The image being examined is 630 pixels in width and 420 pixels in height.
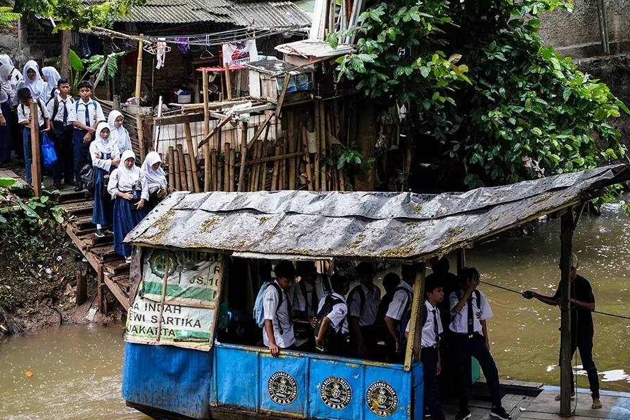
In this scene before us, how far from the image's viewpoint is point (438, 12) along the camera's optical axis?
1207 cm

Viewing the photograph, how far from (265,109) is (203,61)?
4.37 m

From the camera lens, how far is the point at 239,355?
309 inches

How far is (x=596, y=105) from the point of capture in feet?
42.9

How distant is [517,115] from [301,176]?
132 inches

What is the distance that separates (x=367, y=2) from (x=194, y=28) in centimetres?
428

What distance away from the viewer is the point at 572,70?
44.1 feet

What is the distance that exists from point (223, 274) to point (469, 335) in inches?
91.0

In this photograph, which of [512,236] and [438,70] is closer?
[438,70]

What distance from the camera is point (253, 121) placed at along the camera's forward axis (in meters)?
12.2

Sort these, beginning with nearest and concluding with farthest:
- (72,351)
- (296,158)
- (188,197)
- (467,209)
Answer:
(467,209)
(188,197)
(72,351)
(296,158)

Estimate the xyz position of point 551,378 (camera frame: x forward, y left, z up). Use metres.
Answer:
(9.25, -2.55, -1.82)

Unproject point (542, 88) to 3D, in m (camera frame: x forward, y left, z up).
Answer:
(12.98, -3.43, 1.84)

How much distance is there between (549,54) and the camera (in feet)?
43.1

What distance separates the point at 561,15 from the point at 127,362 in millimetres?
13028

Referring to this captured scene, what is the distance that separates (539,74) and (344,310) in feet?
22.3

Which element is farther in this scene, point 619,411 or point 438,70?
point 438,70

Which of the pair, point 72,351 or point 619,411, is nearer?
point 619,411

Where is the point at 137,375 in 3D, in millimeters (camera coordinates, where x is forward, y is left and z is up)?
(8263, 1690, -1577)

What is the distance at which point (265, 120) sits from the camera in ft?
38.9

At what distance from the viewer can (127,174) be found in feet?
35.9

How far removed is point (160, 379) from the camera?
8.18 meters

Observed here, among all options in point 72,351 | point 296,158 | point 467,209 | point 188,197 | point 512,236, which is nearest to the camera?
point 467,209
